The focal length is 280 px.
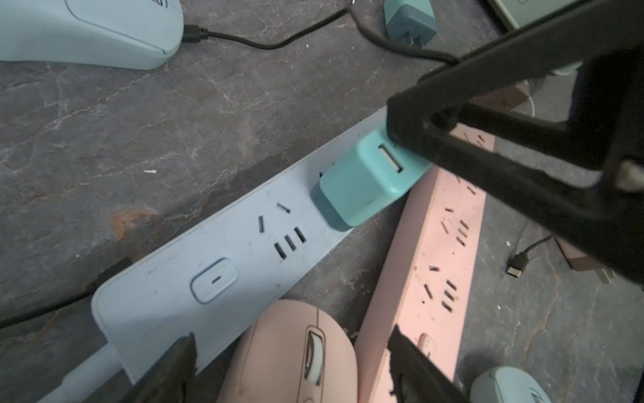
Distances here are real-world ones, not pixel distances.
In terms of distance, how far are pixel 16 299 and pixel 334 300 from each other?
14.3cm

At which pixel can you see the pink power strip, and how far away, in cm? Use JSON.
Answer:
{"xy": [437, 276], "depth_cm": 16.8}

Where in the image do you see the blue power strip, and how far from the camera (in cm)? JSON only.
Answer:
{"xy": [170, 283], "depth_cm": 10.1}

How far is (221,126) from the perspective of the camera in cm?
15.9

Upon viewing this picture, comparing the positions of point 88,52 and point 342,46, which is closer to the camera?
point 88,52

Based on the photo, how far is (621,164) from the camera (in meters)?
0.08

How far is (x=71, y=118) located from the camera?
121 millimetres

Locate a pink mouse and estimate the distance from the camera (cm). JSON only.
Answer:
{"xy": [283, 382], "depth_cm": 11.0}

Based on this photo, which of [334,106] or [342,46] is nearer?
[334,106]

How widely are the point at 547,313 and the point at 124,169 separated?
328 mm

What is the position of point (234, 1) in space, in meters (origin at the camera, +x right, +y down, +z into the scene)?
(-0.065, -0.138, 0.193)

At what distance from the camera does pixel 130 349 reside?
0.296 feet

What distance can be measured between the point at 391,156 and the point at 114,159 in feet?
0.43

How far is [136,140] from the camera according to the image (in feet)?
0.44

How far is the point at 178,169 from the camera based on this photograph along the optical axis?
0.460ft

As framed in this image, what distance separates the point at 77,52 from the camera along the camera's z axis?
0.403 ft

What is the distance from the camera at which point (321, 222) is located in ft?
0.47

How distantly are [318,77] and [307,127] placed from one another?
4.6 cm

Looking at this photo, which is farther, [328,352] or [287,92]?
[287,92]

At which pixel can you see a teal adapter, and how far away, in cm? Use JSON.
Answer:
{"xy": [364, 181], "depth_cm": 11.1}

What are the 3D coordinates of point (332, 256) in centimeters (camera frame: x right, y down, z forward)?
(0.5, 3.1, 17.2)
